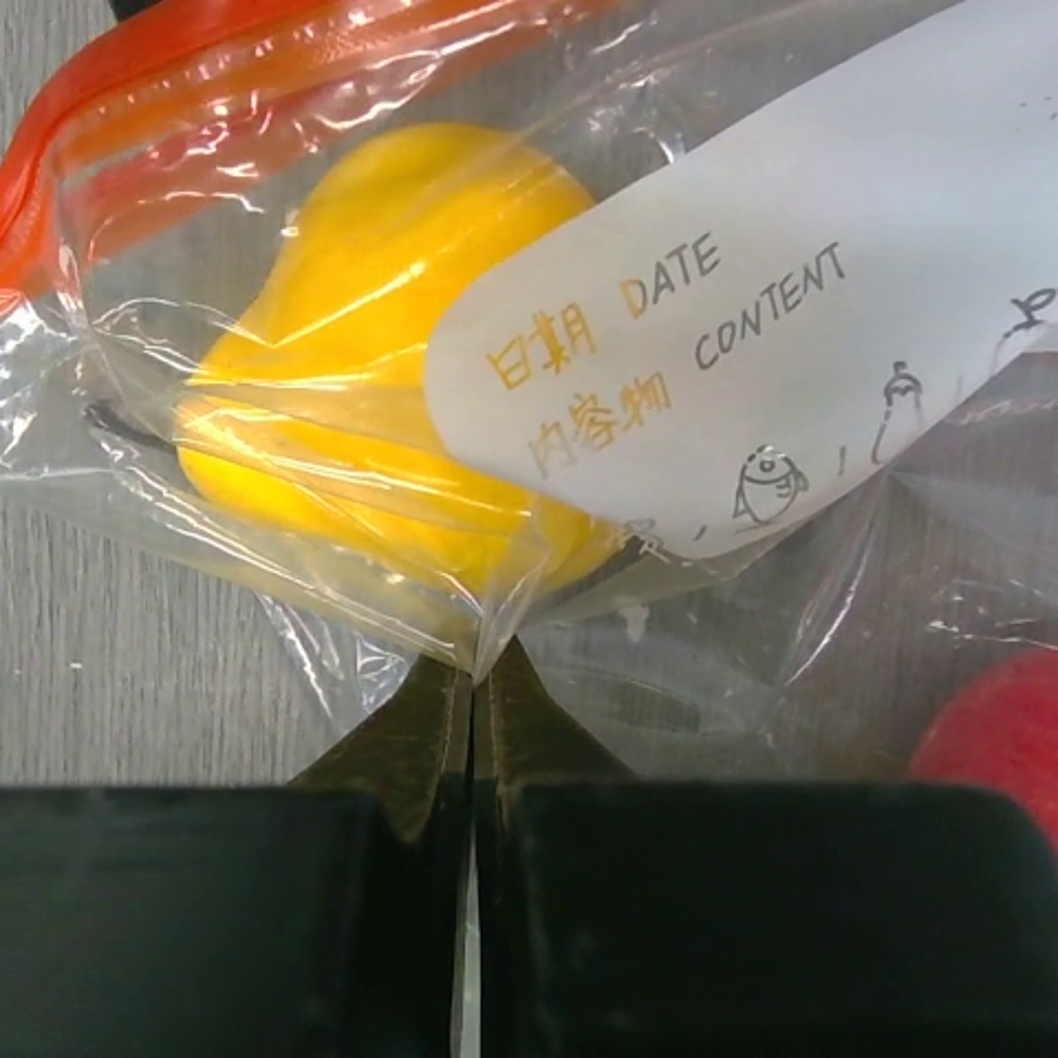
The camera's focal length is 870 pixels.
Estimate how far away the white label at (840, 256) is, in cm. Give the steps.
Physical size ≈ 4.3 cm
Opposite edges: (766, 107), (927, 431)
Apparent size = sqrt((927 - 766)^2 + (431 - 107)^2) = 362 px
Distance from the camera = focal length * physical size / apparent size = 870 * 4.3 / 362 = 10.3 cm
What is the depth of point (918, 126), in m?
0.10
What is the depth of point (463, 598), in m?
0.14
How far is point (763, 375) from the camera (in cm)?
10.2
